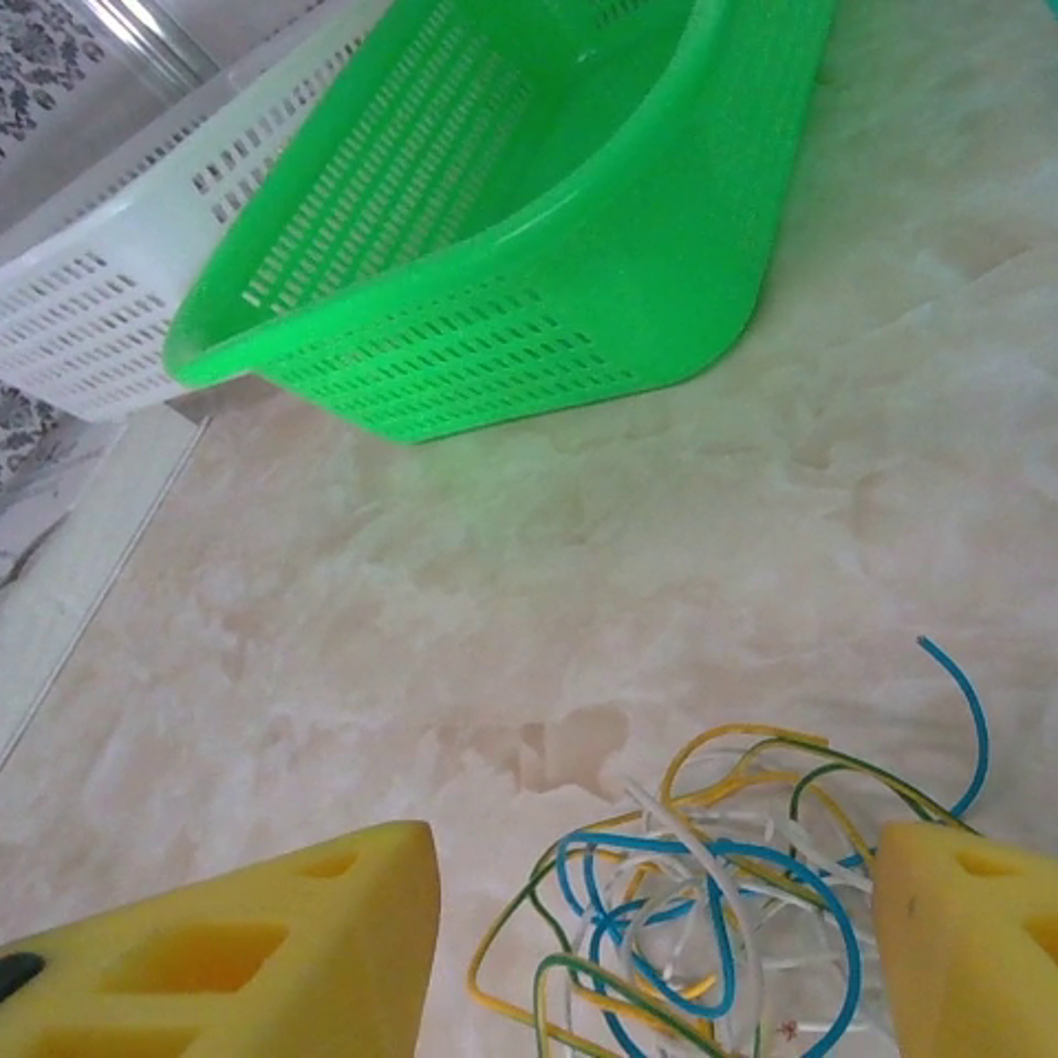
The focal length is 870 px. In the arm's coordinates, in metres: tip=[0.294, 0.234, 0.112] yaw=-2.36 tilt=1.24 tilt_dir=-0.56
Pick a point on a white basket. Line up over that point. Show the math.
White basket: pixel (71, 303)
Spot straight below the gripper: (957, 1034)
Offset right in the image ≈ -0.304 m
Offset up in the image ≈ 0.313 m
Image right, in the arm's axes = (cos(yaw), sin(yaw)) = (cos(-2.36), sin(-2.36)) = (-0.710, -0.704)
Image up, in the arm's axes = (-sin(yaw), cos(yaw)) = (0.704, -0.710)
Move = offset right * image right + offset up * image up = -0.304 * (-0.710, -0.704) + 0.313 * (0.704, -0.710) = (0.436, -0.008) m
Target = tip + move = (0.294, 0.234) + (0.436, -0.008) = (0.730, 0.226) m
Distance to move = sqrt(0.436^2 + (-0.008)^2) = 0.436 m
Lined up to begin with (within 0.02 m)? 0.436 >= 0.02, so no
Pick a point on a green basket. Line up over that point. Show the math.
Green basket: pixel (516, 219)
Spot straight below the gripper: (957, 1034)
Offset right in the image ≈ -0.040 m
Offset up in the image ≈ 0.172 m
Image right, in the arm's axes = (cos(yaw), sin(yaw)) = (cos(-2.36), sin(-2.36)) = (-0.710, -0.704)
Image up, in the arm's axes = (-sin(yaw), cos(yaw)) = (0.704, -0.710)
Move = offset right * image right + offset up * image up = -0.040 * (-0.710, -0.704) + 0.172 * (0.704, -0.710) = (0.149, -0.094) m
Target = tip + move = (0.294, 0.234) + (0.149, -0.094) = (0.443, 0.140) m
Distance to move = sqrt(0.149^2 + (-0.094)^2) = 0.176 m
Lined up to begin with (within 0.02 m)? 0.176 >= 0.02, so no
